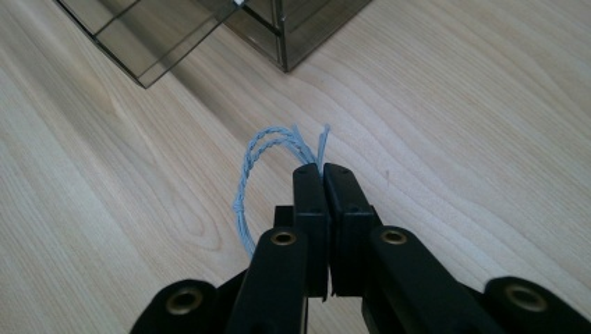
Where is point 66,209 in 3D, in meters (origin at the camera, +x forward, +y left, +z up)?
(0.185, 0.140, -0.026)

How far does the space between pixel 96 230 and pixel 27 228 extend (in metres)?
0.044

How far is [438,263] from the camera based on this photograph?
0.061 meters

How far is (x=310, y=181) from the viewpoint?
0.095 meters

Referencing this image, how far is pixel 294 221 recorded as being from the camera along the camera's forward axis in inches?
3.07

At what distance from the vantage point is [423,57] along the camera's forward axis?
0.695 feet

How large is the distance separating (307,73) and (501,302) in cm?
18.3

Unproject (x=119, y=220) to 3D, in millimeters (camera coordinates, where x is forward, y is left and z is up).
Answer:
(182, 106, -32)

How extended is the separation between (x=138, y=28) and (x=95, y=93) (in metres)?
0.125

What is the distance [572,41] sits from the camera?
213 millimetres

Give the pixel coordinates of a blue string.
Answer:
(247, 166)

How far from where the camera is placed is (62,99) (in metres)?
0.209

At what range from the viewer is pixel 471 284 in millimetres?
166

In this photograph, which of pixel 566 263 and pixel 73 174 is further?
pixel 73 174

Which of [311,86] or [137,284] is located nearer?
[137,284]

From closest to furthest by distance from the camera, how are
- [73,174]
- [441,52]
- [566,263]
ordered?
[566,263] < [73,174] < [441,52]

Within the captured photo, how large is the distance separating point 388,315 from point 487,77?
0.203 metres

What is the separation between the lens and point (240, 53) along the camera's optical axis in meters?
0.217
